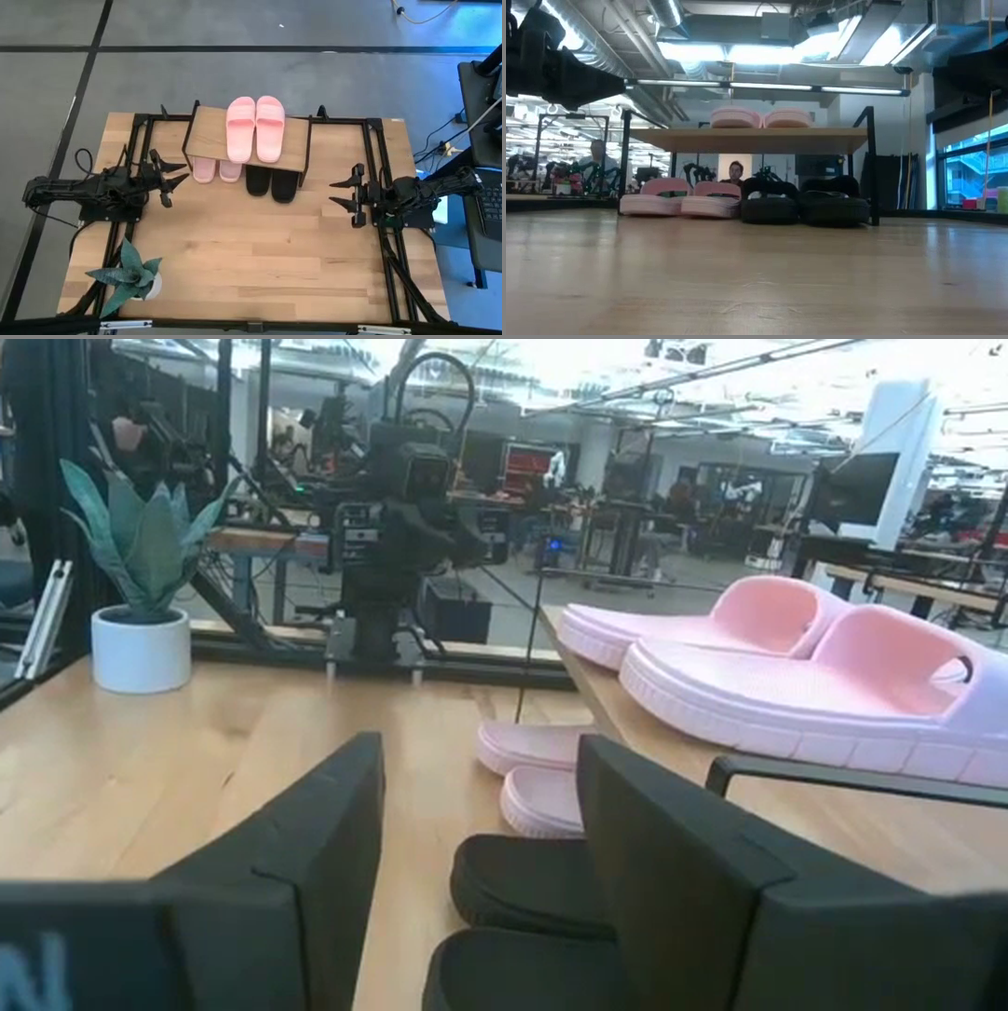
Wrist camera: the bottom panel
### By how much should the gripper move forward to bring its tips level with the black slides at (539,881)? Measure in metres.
approx. 0.208 m

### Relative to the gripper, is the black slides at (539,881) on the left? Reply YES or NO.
NO

